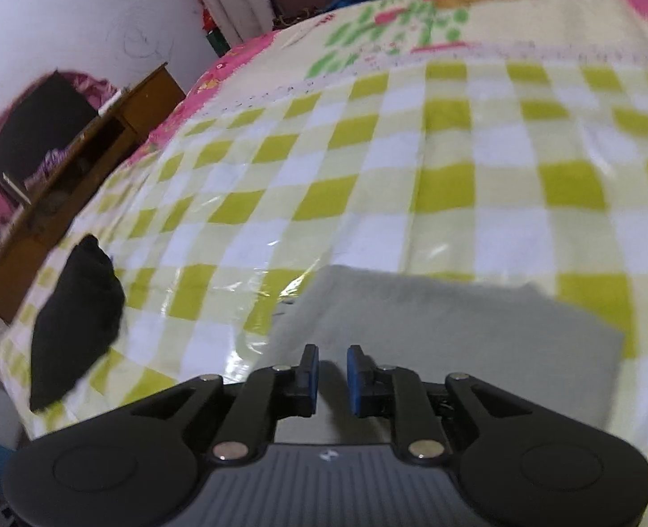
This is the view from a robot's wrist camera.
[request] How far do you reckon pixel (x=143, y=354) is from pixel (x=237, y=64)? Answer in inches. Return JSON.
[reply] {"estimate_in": 39.5}
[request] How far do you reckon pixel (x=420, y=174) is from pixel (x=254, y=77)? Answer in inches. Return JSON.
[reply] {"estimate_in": 24.1}
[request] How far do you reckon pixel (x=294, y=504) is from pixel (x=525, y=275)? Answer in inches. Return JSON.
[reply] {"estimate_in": 7.5}
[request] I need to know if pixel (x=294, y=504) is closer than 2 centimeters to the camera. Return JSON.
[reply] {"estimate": false}
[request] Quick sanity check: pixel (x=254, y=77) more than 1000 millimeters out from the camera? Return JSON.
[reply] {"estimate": false}
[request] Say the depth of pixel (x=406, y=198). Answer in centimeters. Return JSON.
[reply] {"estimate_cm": 26.1}
